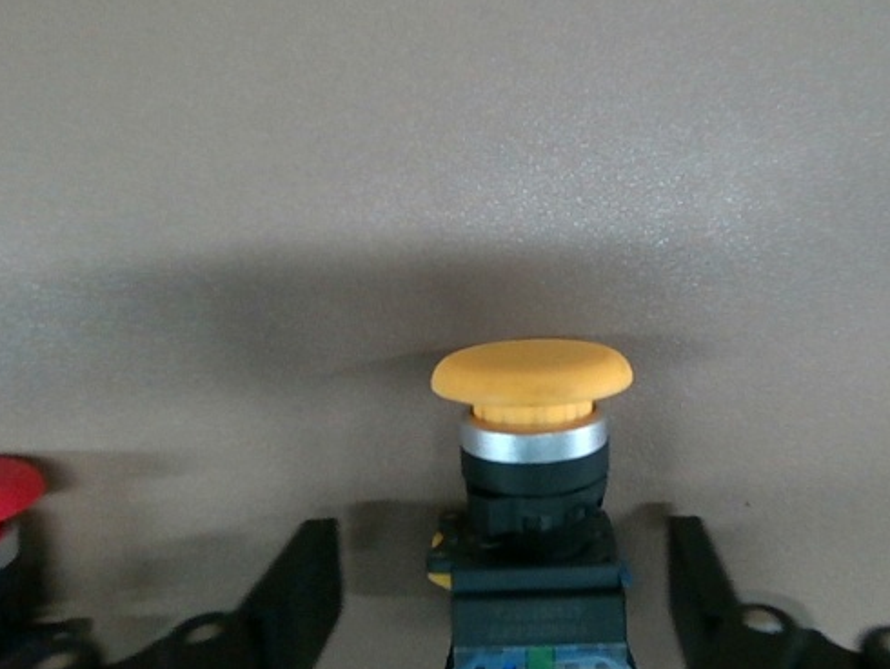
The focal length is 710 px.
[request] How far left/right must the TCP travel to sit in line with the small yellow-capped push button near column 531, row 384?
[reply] 0.007 m to the right
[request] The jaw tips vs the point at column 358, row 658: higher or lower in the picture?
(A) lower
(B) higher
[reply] B
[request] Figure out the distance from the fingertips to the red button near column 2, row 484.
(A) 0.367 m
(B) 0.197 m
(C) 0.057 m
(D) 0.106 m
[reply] D
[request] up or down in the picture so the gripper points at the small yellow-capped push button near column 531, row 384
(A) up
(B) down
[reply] A
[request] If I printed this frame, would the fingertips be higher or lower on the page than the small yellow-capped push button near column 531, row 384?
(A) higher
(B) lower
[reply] B
